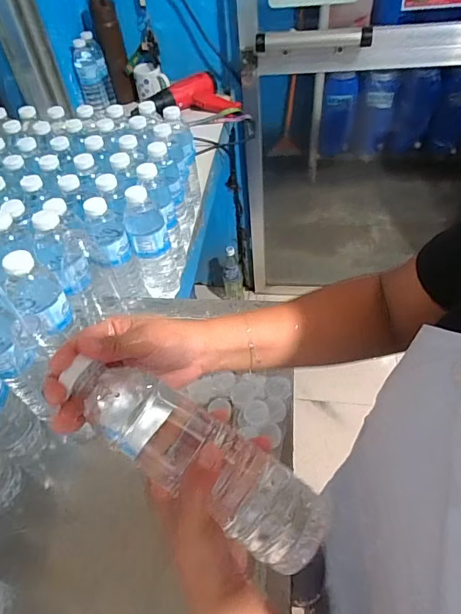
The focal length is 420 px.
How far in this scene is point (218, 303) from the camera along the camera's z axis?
2.189ft

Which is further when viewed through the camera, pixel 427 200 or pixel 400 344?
pixel 427 200

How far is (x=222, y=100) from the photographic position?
3.886 feet

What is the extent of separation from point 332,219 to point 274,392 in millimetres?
1815

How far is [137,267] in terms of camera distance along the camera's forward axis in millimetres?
698

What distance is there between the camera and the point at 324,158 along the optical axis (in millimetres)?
2261

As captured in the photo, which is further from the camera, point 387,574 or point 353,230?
point 353,230

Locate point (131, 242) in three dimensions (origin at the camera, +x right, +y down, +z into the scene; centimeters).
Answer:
(-15.4, -10.1, 65.1)

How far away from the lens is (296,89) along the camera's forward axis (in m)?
2.117

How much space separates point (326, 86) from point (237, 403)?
6.286 feet

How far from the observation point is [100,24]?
3.725ft

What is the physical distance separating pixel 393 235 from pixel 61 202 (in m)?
1.854

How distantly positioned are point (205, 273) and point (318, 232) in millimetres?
659

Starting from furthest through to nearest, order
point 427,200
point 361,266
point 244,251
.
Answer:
1. point 427,200
2. point 361,266
3. point 244,251

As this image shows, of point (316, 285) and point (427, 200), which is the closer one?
point (316, 285)

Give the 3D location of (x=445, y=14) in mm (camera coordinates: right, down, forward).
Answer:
(537, -733, 1046)

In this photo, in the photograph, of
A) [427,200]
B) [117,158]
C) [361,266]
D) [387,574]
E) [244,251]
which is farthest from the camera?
[427,200]

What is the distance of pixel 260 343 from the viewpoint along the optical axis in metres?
0.386

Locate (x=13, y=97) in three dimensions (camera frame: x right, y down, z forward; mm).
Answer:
(-625, -605, 1203)

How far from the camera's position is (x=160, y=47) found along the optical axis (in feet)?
3.883

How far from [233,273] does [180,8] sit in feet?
2.916

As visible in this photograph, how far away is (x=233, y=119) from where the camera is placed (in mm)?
1162

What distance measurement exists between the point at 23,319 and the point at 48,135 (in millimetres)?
449
